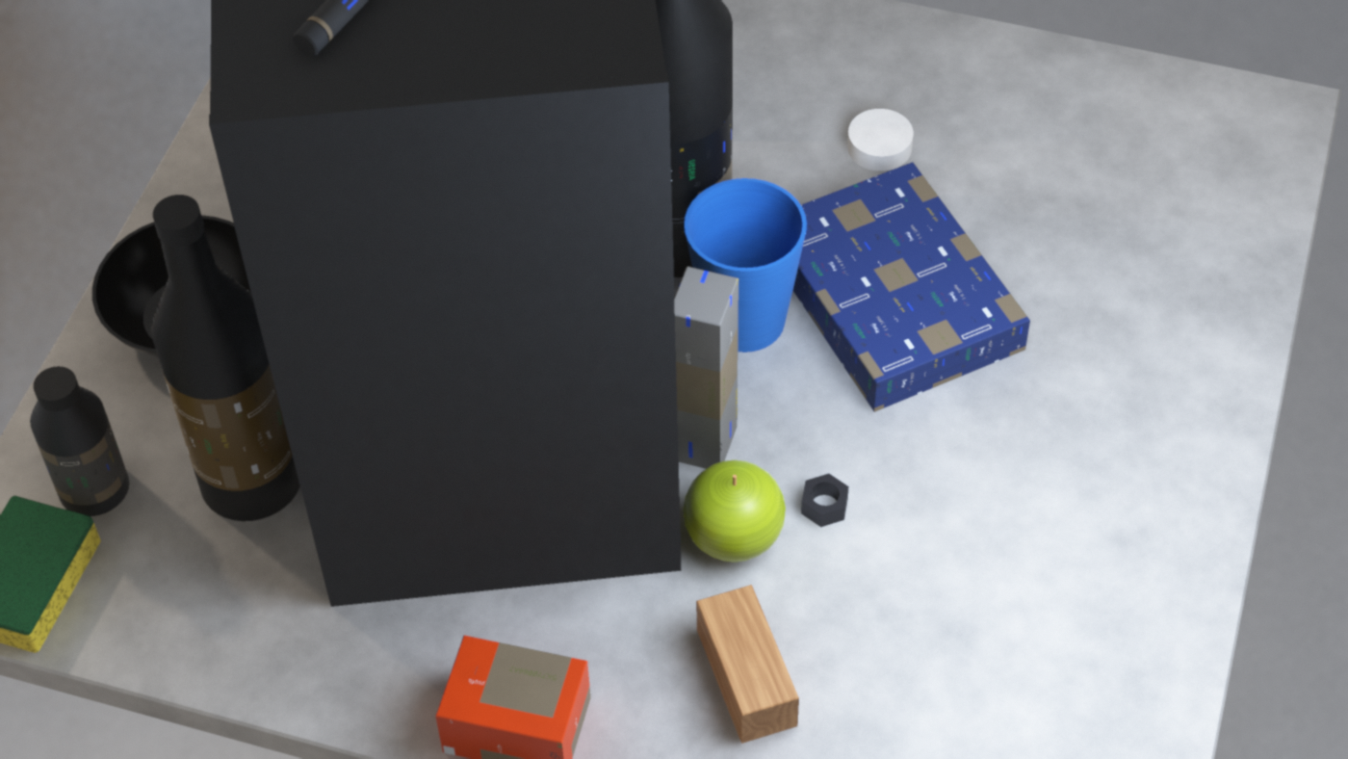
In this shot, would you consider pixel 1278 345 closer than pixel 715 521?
No

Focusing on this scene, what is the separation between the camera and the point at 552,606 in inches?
66.33

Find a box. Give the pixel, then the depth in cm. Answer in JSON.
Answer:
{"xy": [902, 289], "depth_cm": 180.5}

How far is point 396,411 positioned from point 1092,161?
69.6cm

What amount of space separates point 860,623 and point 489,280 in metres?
0.42

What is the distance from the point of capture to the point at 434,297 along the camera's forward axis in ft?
4.68

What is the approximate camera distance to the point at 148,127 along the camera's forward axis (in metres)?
3.06

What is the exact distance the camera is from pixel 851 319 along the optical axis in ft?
5.87

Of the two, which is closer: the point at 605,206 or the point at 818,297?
the point at 605,206

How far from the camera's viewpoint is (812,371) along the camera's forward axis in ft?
5.93

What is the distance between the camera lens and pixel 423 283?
141.4cm

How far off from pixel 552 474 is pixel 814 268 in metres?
0.33

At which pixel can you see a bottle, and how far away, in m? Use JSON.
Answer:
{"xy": [219, 375], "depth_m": 1.593}

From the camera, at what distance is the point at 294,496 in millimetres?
1744

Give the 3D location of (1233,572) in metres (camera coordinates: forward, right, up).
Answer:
(1.692, 0.400, -0.138)

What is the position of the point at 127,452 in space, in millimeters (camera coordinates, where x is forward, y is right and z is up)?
(1772, -409, -54)

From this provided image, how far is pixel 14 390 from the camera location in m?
2.81

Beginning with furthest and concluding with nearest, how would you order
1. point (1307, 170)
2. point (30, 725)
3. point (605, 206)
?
point (30, 725) → point (1307, 170) → point (605, 206)

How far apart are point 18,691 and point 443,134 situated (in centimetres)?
145.8
